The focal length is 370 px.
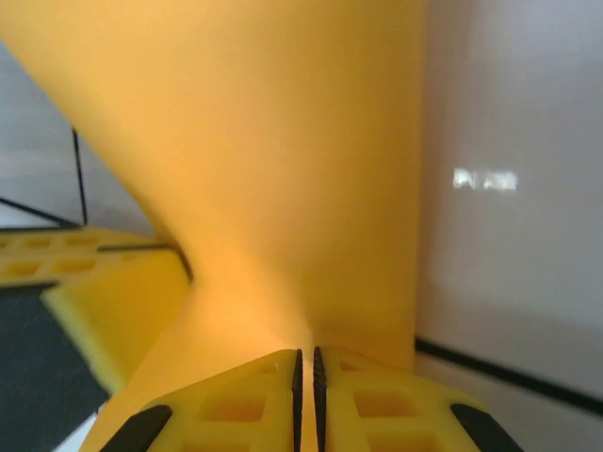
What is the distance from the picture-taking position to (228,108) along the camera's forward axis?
9.3 centimetres

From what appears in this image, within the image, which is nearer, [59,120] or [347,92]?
[347,92]

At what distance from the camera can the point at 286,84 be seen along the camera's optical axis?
0.08m

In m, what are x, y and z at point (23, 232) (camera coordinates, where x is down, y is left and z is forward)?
(0.001, 0.094, 0.124)

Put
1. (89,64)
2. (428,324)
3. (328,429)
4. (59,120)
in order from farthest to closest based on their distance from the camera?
(59,120) > (89,64) > (428,324) > (328,429)

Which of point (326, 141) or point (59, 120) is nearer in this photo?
point (326, 141)

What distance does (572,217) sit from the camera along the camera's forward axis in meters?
0.06

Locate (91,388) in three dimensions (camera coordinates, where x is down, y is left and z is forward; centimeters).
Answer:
(4.2, 5.5, 9.7)

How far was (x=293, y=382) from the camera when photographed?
7.3 centimetres

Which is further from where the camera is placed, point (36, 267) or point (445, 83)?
point (36, 267)

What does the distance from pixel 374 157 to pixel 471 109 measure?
19 millimetres

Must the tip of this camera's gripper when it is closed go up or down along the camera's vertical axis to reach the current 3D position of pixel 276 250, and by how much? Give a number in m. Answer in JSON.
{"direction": "up", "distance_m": 0.029}

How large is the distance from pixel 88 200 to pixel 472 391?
0.491ft

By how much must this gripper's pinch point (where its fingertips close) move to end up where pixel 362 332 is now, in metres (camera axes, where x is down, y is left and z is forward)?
(-0.010, -0.012, -0.006)

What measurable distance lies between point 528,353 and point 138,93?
0.12m

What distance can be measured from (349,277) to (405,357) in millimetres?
22

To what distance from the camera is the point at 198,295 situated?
0.12 meters

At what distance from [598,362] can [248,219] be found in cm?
7.8

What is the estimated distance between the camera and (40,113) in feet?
0.52

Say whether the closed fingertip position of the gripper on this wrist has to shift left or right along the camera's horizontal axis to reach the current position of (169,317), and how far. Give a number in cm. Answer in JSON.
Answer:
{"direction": "left", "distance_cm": 4.3}

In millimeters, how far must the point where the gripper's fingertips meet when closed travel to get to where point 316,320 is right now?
12

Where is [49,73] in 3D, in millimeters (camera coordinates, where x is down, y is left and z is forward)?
(-61, 98, 143)

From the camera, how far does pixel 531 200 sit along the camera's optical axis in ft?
0.21

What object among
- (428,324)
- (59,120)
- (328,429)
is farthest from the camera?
(59,120)

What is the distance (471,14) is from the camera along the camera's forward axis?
0.211 feet

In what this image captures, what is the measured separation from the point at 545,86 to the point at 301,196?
0.05m

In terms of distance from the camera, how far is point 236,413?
0.224ft
